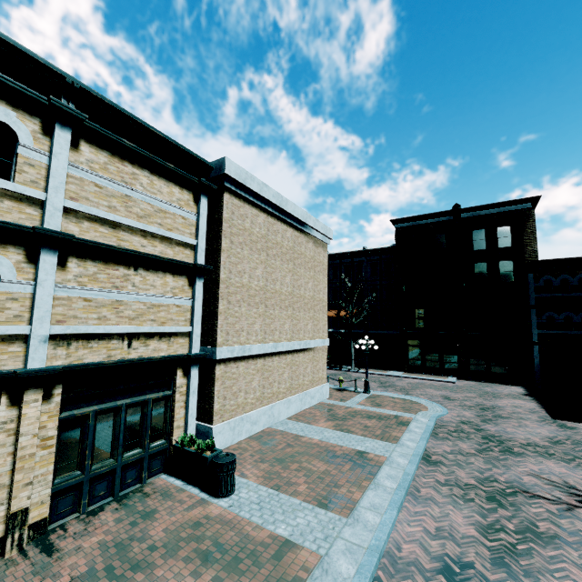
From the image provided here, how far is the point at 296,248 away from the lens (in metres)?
15.2

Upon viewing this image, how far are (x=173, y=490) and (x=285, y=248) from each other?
1038cm

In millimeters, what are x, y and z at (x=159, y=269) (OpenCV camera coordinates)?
(-3821, -621, 8461)

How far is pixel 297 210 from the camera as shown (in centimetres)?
1505

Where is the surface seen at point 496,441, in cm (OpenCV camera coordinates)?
(822, 603, 1166)

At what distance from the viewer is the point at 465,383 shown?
929 inches

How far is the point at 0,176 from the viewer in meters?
5.78

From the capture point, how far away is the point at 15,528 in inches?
217

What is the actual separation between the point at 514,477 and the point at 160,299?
11901 mm

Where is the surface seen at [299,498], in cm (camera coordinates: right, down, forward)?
(22, 527, 738)

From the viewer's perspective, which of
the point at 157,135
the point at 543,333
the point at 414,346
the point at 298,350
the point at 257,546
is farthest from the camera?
the point at 414,346

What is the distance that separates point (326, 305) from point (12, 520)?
1502 centimetres

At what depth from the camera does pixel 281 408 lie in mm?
13320

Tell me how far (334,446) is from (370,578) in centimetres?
555

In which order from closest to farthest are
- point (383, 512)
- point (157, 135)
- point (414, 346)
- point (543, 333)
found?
point (383, 512)
point (157, 135)
point (543, 333)
point (414, 346)

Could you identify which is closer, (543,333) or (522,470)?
(522,470)

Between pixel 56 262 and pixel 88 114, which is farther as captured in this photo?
pixel 88 114

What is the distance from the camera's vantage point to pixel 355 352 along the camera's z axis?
34844 millimetres

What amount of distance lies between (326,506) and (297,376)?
7851 millimetres

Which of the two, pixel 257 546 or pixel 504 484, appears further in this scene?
pixel 504 484

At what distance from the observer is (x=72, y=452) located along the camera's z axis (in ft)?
22.0

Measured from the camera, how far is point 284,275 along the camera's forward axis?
14172 mm

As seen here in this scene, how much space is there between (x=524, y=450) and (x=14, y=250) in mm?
16510
